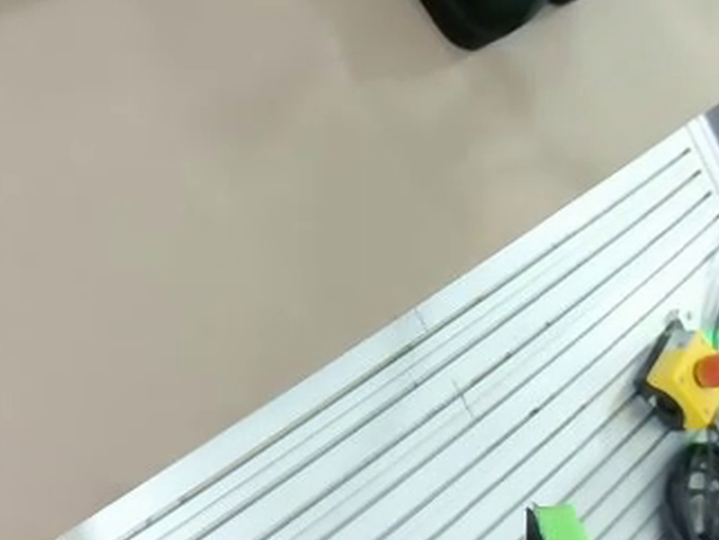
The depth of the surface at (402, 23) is 59.7 centimetres.
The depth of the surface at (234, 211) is 50.2 centimetres.
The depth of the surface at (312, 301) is 51.5 centimetres.
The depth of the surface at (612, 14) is 72.2 centimetres.
